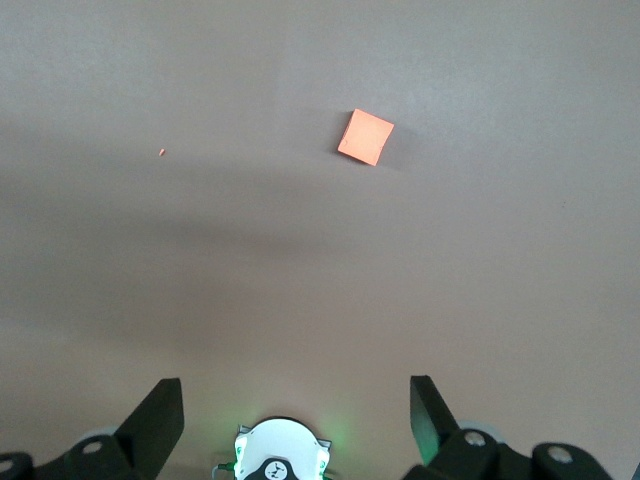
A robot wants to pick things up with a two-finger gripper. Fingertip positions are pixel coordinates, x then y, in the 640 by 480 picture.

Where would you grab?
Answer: [[340, 125], [388, 147]]

